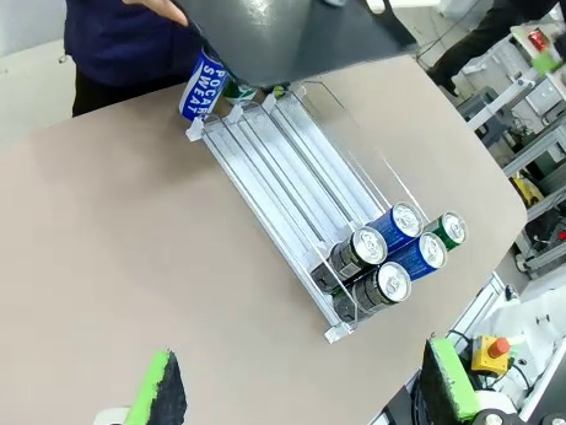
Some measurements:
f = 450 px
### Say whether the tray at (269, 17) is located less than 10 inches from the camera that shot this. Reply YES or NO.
NO

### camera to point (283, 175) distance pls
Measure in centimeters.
69.8

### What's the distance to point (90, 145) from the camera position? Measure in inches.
22.9

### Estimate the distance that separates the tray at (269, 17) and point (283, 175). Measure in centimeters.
24.5

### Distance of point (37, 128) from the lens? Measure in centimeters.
150.2

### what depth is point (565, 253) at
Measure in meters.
2.156

